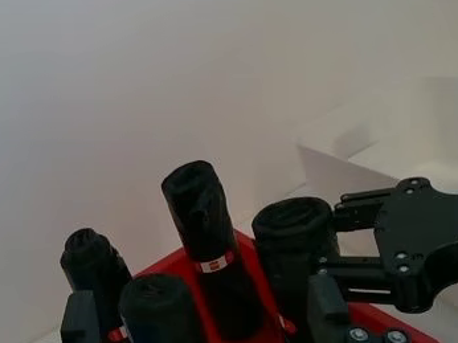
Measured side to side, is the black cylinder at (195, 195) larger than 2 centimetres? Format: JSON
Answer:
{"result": true}
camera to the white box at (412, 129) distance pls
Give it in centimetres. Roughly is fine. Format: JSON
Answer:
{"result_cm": 61}
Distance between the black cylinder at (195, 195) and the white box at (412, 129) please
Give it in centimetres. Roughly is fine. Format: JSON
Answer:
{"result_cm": 34}
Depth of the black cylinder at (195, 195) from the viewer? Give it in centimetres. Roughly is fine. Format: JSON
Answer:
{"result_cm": 40}
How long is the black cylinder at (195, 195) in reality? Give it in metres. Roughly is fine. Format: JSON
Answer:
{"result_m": 0.16}
